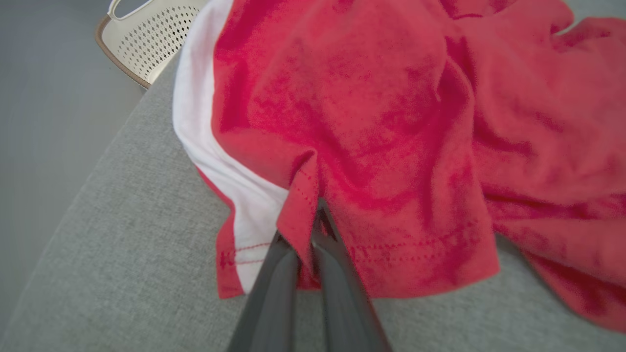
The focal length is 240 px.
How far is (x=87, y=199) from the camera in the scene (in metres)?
0.118

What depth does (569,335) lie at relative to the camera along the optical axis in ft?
0.301

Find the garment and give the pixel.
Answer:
(391, 122)

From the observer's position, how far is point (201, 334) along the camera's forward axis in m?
0.099

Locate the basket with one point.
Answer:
[151, 34]
